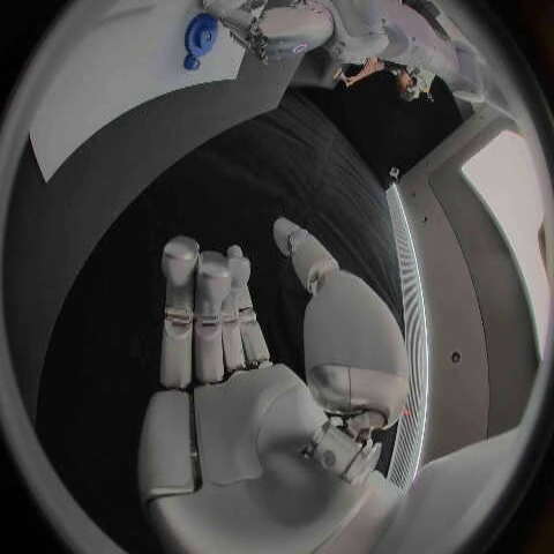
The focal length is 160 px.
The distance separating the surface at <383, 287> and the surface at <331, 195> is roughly 0.9 m.
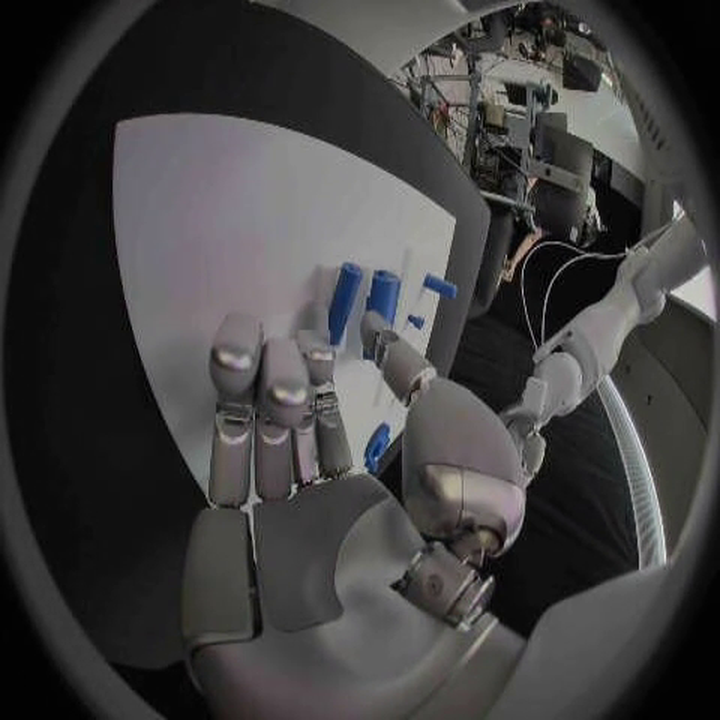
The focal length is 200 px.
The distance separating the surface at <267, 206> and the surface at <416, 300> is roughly 0.2 m.
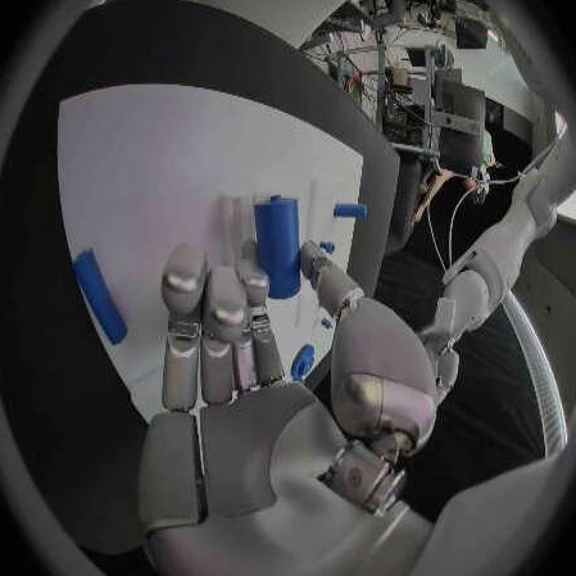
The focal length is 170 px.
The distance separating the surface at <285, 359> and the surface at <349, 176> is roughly 0.3 m.
